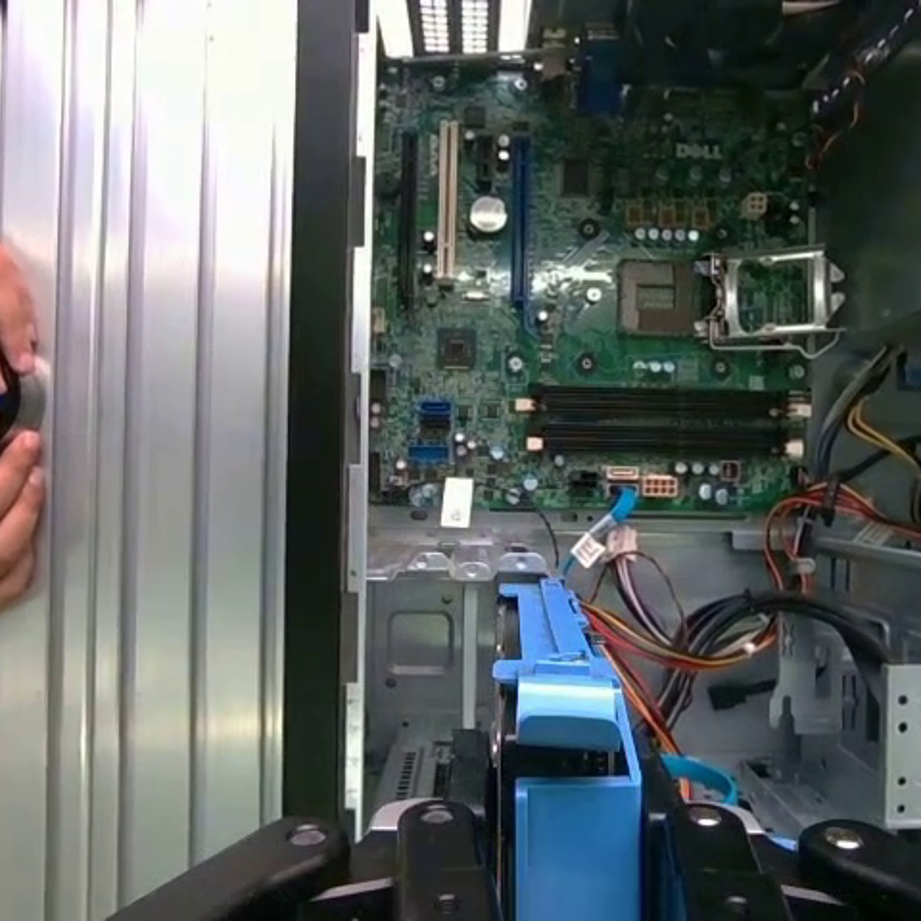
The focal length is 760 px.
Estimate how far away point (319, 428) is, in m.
0.261
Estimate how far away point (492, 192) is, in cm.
41.8
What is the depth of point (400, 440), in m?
0.418
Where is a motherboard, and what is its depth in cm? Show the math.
Position in the image: (553, 219)
Opposite edges: (586, 506), (596, 92)
Span in pixels = √((596 - 586)² + (506 - 92)²) = 414 px
Actual span ≈ 23.0 cm
Distance = focal length · actual span / span in pixels = 760 · 23.0 / 414 = 42.2 cm
